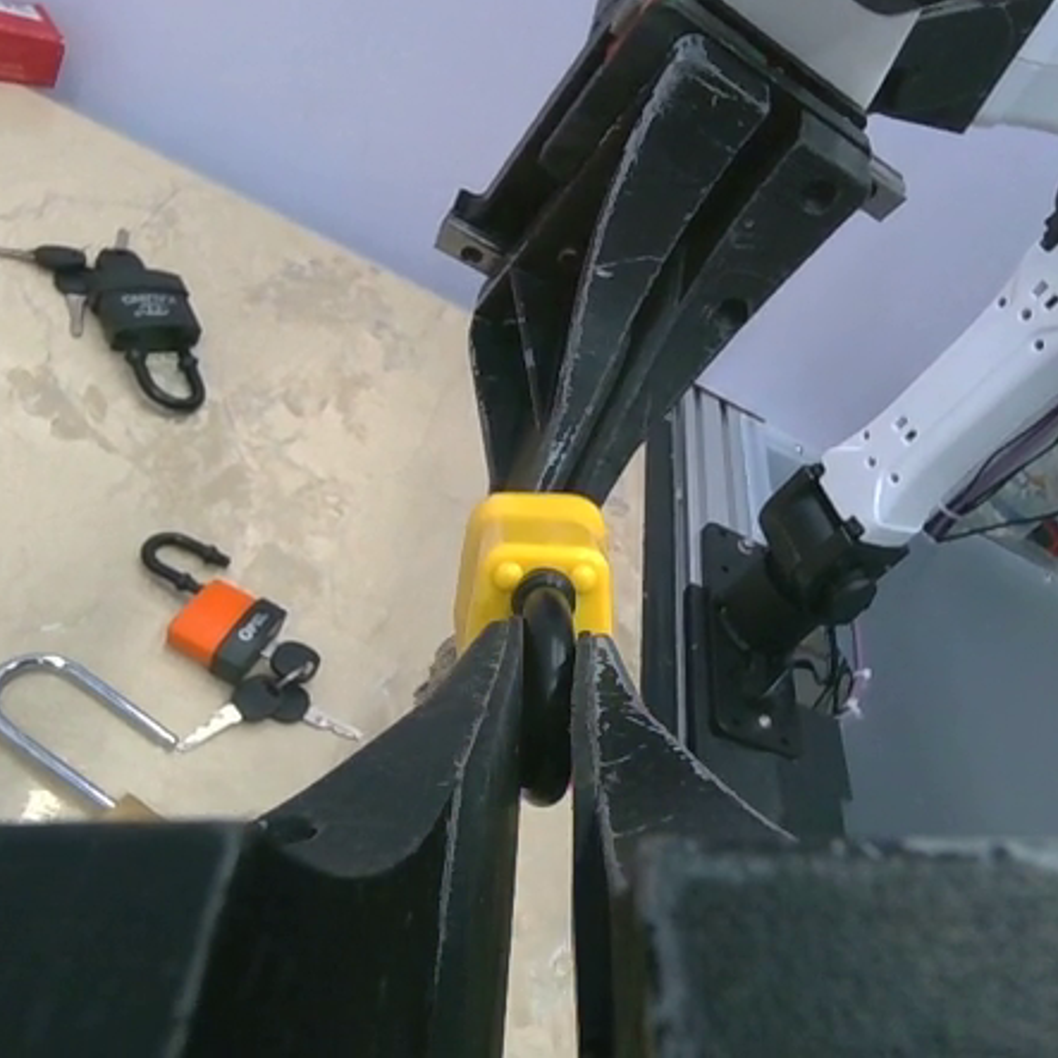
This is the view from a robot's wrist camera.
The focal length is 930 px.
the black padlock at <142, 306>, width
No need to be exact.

0.05 meters

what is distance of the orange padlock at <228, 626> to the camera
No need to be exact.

0.46 meters

